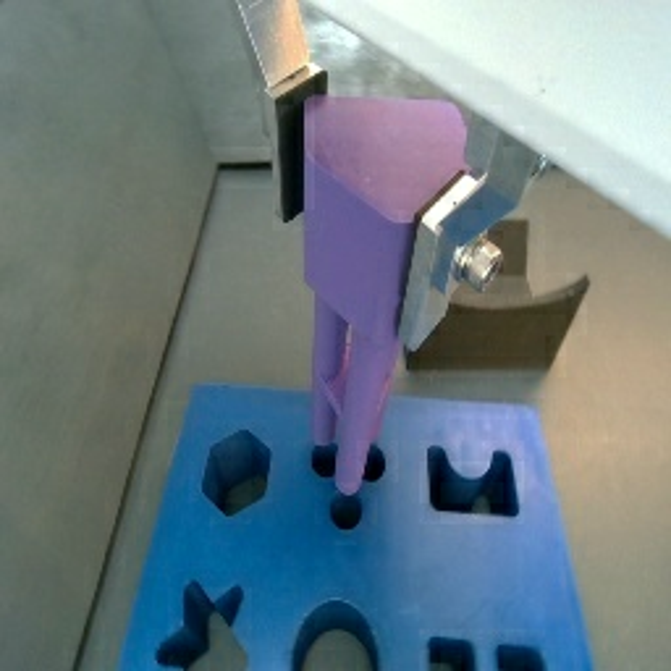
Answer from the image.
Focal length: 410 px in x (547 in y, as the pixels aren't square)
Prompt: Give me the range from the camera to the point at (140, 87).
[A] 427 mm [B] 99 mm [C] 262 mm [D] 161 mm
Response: A

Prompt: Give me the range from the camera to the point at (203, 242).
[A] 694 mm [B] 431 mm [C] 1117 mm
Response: B

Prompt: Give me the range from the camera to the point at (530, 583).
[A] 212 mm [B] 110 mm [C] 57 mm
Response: A

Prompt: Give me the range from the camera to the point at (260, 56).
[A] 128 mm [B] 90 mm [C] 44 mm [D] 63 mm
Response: A

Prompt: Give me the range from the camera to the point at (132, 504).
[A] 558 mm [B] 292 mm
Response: B

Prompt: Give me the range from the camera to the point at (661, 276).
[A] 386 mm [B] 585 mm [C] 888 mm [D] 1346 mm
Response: A

